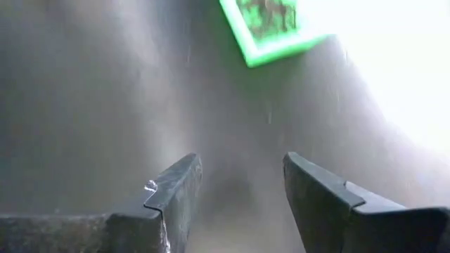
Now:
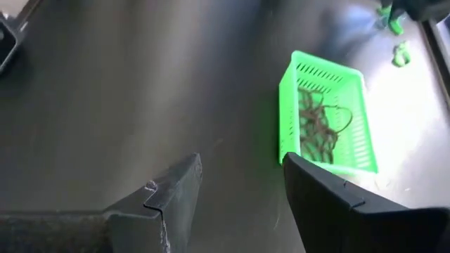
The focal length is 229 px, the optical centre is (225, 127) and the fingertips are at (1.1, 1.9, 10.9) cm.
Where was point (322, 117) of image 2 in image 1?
out of view
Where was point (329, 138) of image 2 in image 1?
[287, 11]
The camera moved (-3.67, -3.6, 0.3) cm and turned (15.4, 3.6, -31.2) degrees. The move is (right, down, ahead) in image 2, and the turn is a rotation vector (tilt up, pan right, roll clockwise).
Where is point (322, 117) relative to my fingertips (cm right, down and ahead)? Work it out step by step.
Same point in image 1: out of view, so can't triangulate
Depth: about 33.1 cm
Right of the camera = (x - centre x) * depth / focal length = (322 - 225) * 33.1 / 229 = 14.0 cm
Down from the camera = (y - centre y) * depth / focal length = (117 - 127) * 33.1 / 229 = -1.4 cm
Offset = (right, down, depth) - fingertips = (14.0, -1.4, 33.1) - (1.1, 1.9, 10.9) = (12.9, -3.3, 22.2) cm
Between the fingers? no
